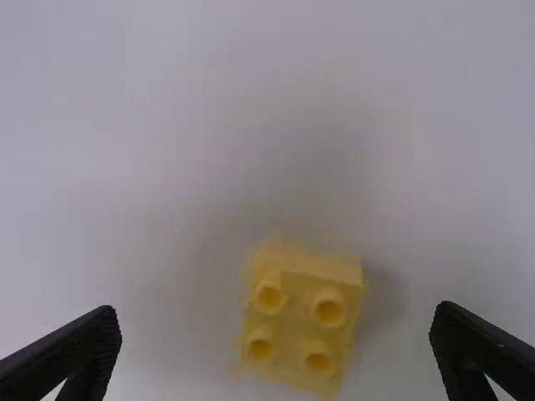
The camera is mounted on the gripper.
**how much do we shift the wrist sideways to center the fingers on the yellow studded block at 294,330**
0.5 centimetres to the right

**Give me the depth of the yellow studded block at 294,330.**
9.5 centimetres

